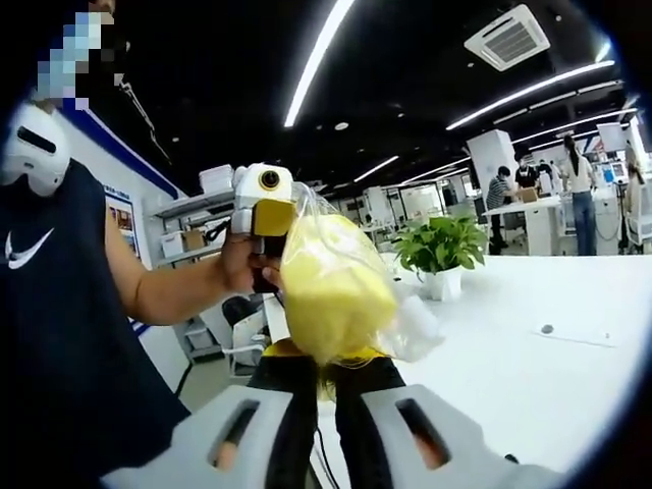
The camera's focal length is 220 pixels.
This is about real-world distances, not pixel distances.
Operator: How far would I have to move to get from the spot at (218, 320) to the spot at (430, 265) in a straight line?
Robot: About 1.32 m.
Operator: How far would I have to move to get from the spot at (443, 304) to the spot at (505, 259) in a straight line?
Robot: About 0.51 m.
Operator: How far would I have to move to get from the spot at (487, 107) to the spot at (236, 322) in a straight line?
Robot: About 4.67 m.
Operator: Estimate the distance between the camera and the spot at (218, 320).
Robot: About 1.25 m.
